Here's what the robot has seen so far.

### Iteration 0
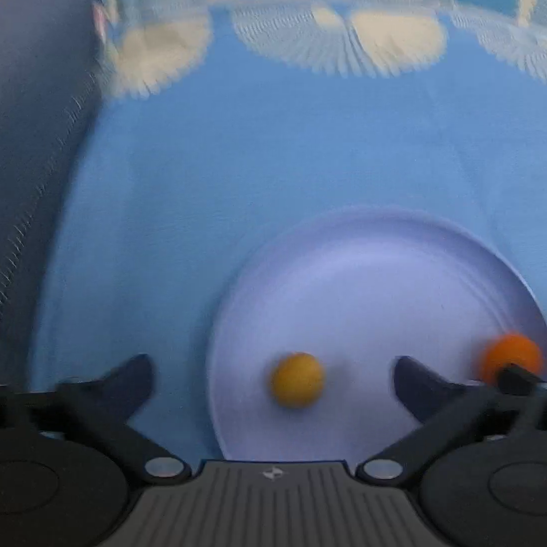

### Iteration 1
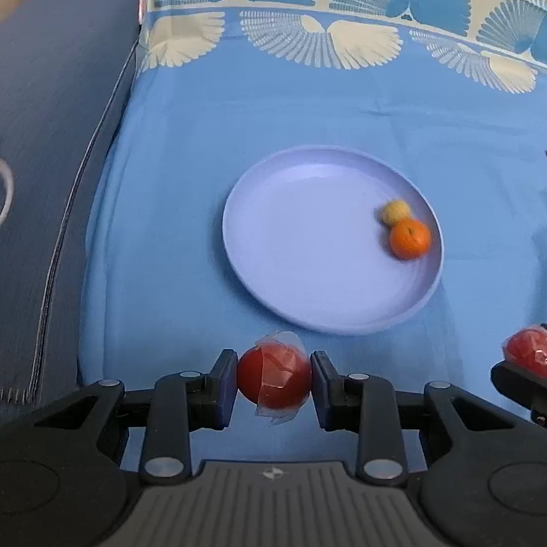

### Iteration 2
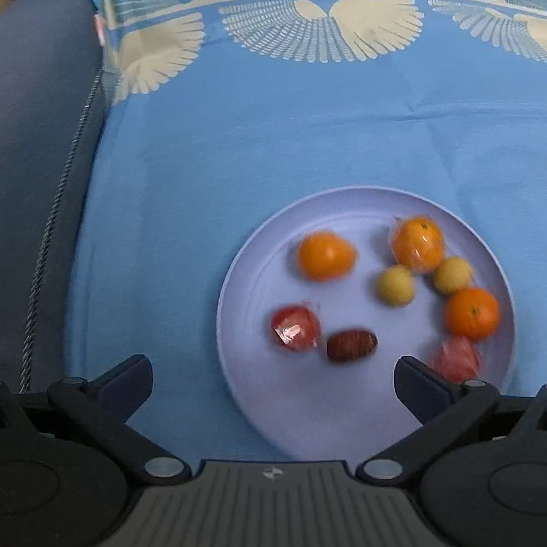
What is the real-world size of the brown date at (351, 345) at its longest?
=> Approx. 32 mm.
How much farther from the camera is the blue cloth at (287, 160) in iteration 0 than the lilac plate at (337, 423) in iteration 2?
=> 77 mm.
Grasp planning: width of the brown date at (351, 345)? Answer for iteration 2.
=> Approx. 20 mm.
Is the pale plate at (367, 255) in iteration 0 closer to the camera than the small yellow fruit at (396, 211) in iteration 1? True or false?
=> True.
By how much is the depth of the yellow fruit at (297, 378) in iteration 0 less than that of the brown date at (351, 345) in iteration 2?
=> 40 mm.
